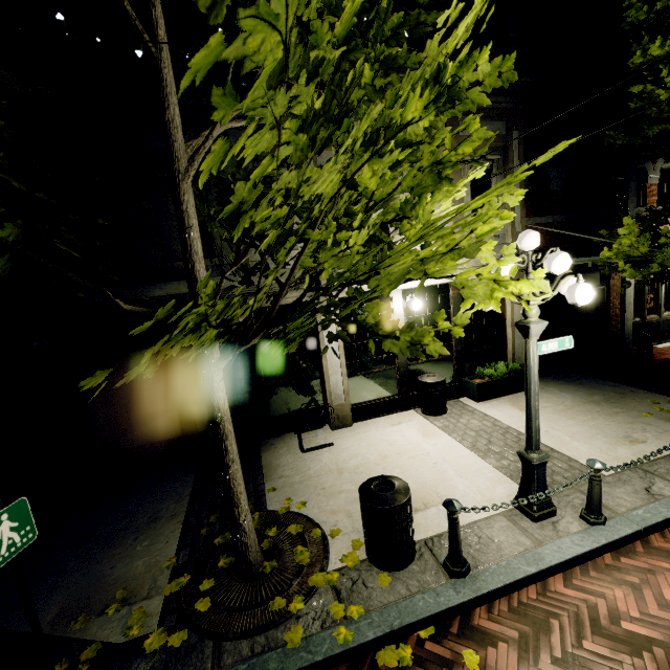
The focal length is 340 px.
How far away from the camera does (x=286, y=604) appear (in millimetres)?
3641

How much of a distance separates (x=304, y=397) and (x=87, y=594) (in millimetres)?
4747

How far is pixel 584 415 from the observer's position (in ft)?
22.9

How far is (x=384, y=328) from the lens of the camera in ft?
9.48

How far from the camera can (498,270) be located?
2729mm

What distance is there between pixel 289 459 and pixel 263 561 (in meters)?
2.46

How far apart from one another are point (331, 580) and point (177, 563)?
6.94ft

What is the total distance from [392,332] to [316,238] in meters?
0.99

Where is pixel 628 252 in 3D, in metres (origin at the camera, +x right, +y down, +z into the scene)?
(5.74, -1.61, 6.55)

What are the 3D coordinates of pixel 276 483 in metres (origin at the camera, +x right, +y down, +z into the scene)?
(-1.03, 2.62, 5.92)

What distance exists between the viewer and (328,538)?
4.52 meters

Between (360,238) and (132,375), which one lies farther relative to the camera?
(360,238)

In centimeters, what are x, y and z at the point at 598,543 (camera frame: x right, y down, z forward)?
(309, 245, 393)

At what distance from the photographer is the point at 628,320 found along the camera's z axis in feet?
33.0

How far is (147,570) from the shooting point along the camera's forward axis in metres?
4.36

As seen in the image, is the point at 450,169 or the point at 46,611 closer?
the point at 450,169

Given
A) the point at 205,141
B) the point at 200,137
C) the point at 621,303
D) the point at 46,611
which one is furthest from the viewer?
the point at 621,303

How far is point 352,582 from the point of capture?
383 cm

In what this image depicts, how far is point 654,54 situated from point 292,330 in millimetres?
6867

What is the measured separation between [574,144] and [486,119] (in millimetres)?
3047

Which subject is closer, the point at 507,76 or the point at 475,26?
the point at 507,76

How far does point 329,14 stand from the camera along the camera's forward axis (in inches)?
61.8

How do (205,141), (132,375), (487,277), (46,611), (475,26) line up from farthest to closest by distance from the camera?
1. (475,26)
2. (46,611)
3. (205,141)
4. (487,277)
5. (132,375)
